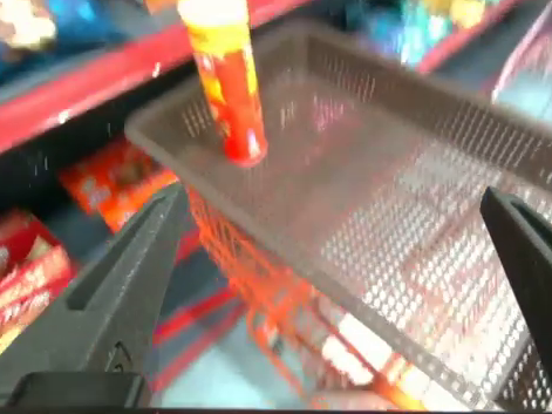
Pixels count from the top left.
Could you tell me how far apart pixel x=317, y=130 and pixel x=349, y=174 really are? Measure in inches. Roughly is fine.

4 in

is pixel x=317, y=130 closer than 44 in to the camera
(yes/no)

Yes

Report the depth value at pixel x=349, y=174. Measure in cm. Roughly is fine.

53 cm

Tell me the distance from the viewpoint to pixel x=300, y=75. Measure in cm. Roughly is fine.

65 cm

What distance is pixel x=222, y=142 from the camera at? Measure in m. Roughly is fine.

0.58 m

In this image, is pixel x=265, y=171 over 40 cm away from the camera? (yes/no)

Yes

